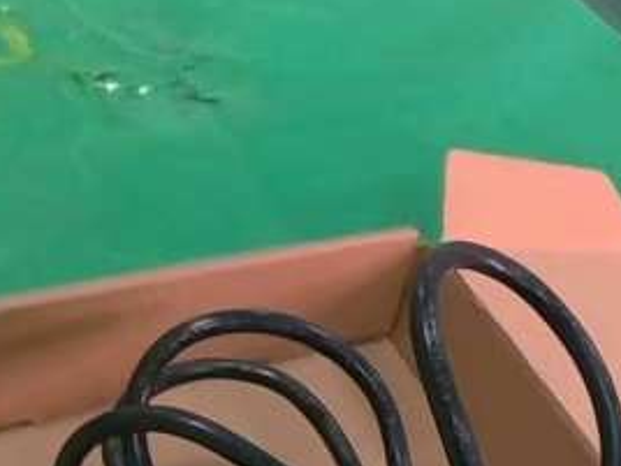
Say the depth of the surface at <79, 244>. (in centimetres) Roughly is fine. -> 38
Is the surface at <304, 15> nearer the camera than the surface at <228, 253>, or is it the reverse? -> surface at <228, 253>
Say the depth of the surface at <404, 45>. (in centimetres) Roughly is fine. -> 57
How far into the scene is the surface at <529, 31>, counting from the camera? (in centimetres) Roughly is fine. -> 62
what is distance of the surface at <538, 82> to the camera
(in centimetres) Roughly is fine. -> 57
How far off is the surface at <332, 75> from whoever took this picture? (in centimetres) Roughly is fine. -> 52
